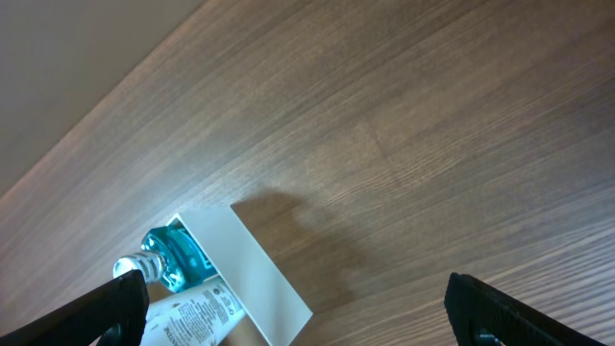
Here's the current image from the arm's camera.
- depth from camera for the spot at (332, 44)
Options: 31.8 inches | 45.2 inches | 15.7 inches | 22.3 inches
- 15.7 inches
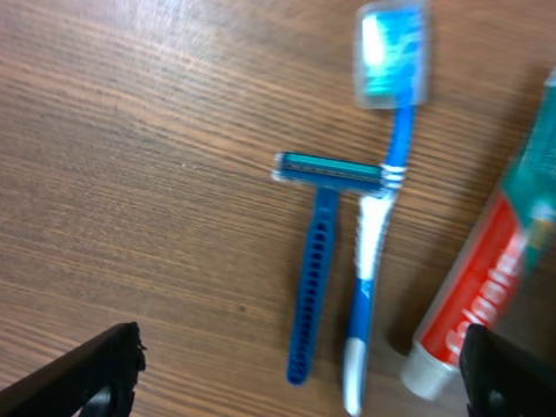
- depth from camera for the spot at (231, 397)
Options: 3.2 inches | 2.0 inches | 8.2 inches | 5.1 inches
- 8.2 inches
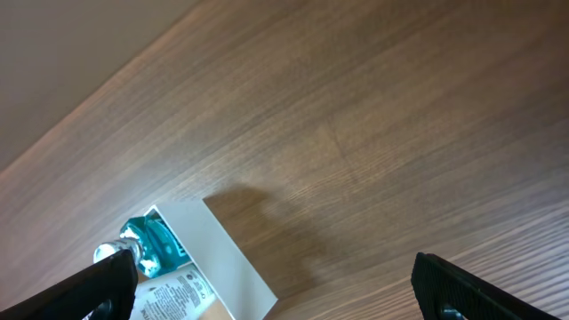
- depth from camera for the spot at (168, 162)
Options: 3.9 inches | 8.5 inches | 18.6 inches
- 18.6 inches
